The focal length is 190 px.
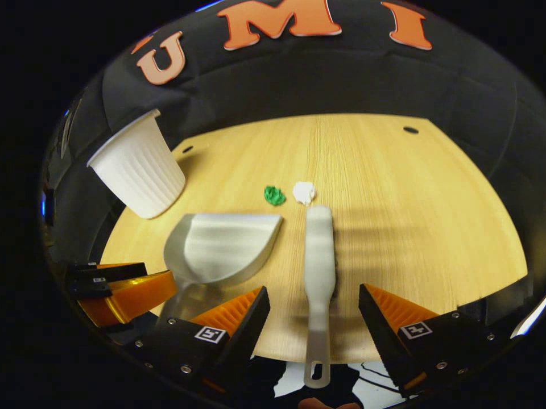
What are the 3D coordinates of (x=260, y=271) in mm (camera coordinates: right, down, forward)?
(-21, 105, 238)

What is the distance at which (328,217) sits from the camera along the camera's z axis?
0.224 m

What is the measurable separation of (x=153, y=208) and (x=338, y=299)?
1.427ft

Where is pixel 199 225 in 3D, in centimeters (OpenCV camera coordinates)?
(-13.2, 4.0, 30.6)

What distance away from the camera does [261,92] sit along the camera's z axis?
0.520 metres

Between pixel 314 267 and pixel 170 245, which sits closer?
pixel 314 267

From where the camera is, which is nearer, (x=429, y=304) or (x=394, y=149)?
(x=429, y=304)

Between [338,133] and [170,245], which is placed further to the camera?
[338,133]

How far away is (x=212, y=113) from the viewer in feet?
2.021

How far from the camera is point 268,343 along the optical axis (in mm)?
162

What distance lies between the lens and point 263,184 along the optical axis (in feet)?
1.224

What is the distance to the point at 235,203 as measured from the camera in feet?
1.156

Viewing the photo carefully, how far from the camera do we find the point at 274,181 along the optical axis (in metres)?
0.371

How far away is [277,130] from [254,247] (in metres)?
0.444

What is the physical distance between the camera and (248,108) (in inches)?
23.01

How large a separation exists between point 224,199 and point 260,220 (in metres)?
0.124

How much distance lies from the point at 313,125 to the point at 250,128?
0.765ft

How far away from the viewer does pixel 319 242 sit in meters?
0.199

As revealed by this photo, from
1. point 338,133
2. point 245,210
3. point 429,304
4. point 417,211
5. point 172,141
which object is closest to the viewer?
point 429,304

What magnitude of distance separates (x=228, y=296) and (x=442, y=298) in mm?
291

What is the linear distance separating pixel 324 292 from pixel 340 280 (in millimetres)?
51

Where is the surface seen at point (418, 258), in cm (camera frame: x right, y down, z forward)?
(19.2, 8.5, 17.7)

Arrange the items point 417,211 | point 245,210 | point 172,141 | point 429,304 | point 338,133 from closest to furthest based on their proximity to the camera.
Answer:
1. point 429,304
2. point 417,211
3. point 245,210
4. point 338,133
5. point 172,141
